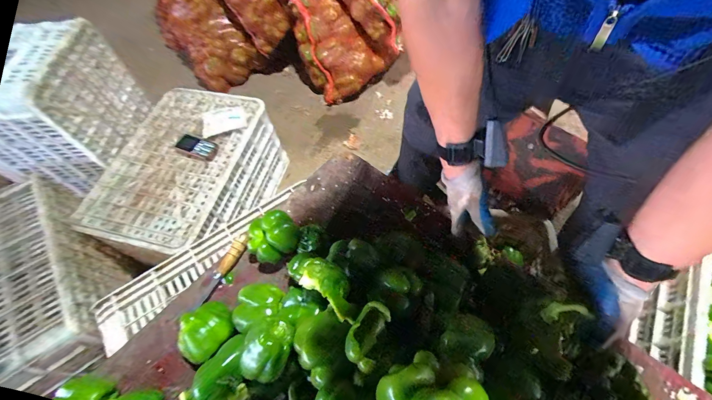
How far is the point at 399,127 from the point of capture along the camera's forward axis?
1.177 metres

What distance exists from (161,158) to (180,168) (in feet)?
0.284

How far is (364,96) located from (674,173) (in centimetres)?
107.7

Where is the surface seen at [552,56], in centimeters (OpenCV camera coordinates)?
(27.7, -20.3, 43.7)

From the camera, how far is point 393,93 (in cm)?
125.8

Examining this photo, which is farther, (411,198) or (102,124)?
(102,124)

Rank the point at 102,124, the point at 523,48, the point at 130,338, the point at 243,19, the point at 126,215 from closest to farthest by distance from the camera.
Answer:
the point at 523,48 → the point at 130,338 → the point at 126,215 → the point at 102,124 → the point at 243,19

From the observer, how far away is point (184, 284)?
0.622 metres

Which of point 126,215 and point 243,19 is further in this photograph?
point 243,19

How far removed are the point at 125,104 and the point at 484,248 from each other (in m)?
1.092

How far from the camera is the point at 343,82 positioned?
3.952ft

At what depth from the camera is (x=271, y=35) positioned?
1169 mm

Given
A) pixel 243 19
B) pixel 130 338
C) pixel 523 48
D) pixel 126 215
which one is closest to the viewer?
pixel 523 48

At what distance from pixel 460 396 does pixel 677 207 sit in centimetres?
28.2

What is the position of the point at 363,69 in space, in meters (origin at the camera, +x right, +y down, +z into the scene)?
(0.030, -0.506, 1.202)

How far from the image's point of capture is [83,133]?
2.743 ft

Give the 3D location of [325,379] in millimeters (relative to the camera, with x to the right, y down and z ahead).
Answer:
(-38, 223, 385)

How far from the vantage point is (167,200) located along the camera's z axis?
0.782 metres

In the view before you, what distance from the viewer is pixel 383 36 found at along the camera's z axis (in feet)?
3.954

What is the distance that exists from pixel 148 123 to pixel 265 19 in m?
0.565

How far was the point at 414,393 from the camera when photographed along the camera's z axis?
0.309 m

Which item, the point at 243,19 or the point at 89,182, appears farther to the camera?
the point at 243,19

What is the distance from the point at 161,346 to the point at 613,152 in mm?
798
